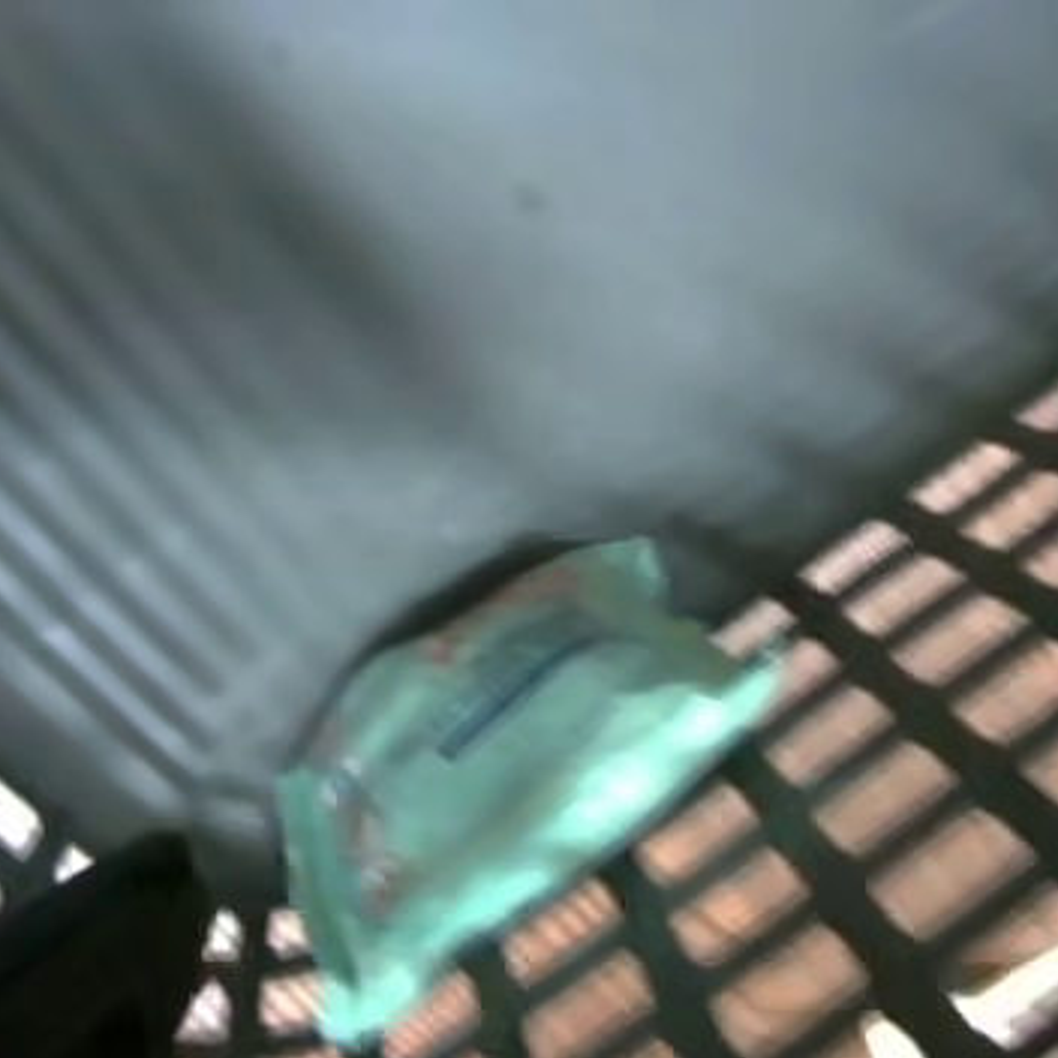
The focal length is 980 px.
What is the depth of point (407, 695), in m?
0.236
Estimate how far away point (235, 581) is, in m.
0.241
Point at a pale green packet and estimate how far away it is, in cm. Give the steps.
Position in the image: (527, 725)
Opposite edges: (298, 908), (670, 618)
Size in pixels = sqrt((670 - 298)^2 + (908 - 618)^2) = 472 px
True size ≈ 10.9 cm
Depth = focal length * true size / size in pixels = 980 * 10.9 / 472 = 22.6 cm
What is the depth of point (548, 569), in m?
0.250
